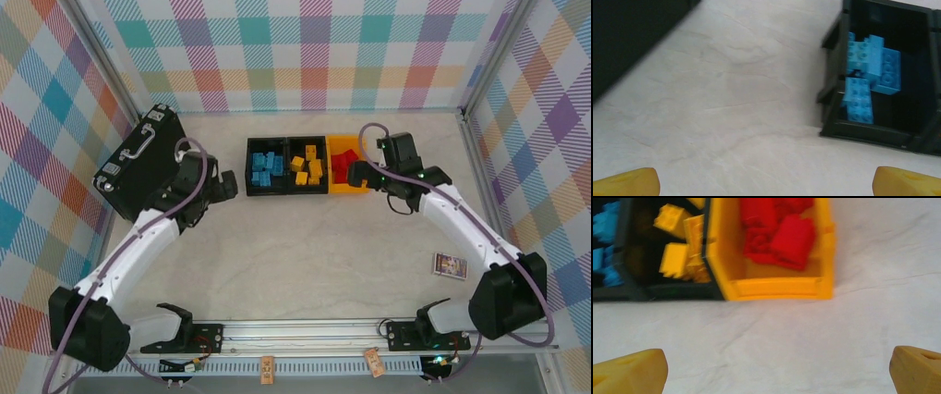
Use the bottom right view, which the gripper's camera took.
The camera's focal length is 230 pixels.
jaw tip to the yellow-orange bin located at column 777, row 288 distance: 15.0 centimetres.
